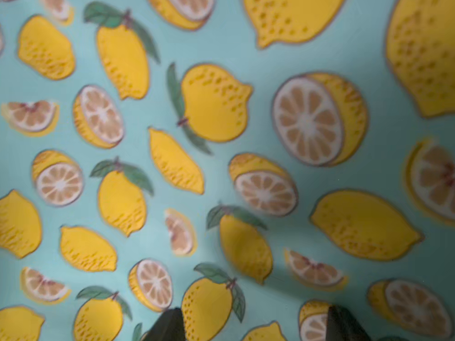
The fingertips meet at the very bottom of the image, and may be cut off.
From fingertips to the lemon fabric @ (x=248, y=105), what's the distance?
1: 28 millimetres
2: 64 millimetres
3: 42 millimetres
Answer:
2
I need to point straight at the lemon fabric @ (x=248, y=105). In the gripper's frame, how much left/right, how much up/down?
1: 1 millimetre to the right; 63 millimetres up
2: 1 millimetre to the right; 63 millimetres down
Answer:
1
